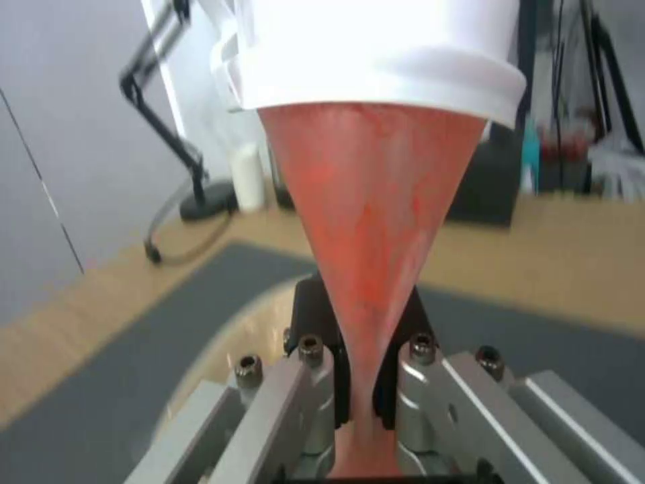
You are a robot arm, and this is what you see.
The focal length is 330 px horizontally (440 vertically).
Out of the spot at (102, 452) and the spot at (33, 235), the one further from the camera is the spot at (33, 235).
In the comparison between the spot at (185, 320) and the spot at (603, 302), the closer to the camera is the spot at (603, 302).
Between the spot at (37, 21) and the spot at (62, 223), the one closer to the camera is the spot at (37, 21).
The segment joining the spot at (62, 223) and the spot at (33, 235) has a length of 72 millimeters.
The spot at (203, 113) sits 991 millimeters from the camera.
